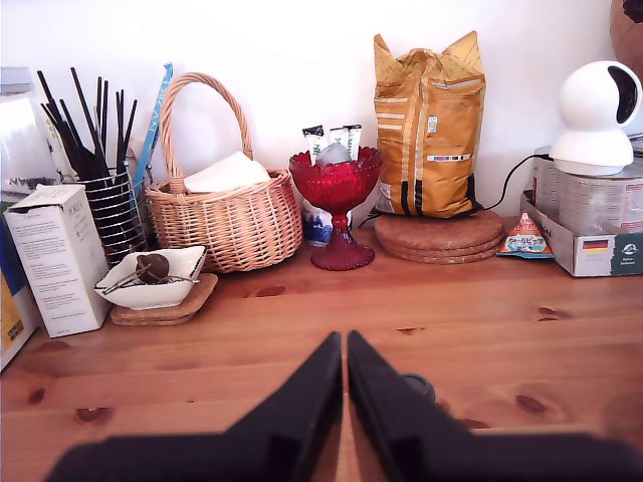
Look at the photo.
1. Does the camera see point (x=105, y=426) at a greater distance than point (x=561, y=282)?
No.
2. Does the camera see point (x=257, y=387) at a greater distance than point (x=404, y=55)?
No.
3. Does the camera see point (x=292, y=268) at a greater distance than point (x=391, y=315)?
Yes.
4. how far away is point (x=105, y=426) from point (x=404, y=55)
22.6 inches.
5. Please tell me the depth of point (x=471, y=240) as seen from the camera.
24.2 inches.
6. What's the straight distance from point (x=292, y=268) over to point (x=471, y=240)?
9.8 inches.
7. Measure point (x=391, y=315) to point (x=257, y=387), straight line.
6.7 inches.
